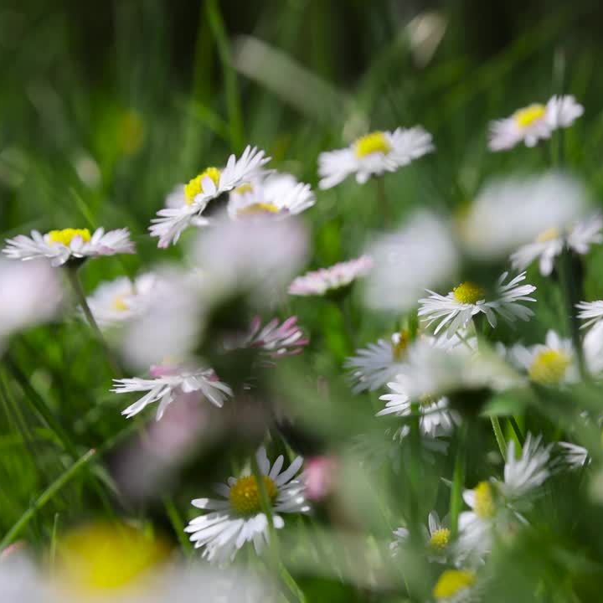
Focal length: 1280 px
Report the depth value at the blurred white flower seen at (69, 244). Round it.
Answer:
about 20 cm
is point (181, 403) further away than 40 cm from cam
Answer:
no
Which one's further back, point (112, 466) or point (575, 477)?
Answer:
point (112, 466)
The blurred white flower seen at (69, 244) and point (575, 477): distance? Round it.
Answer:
about 9 cm
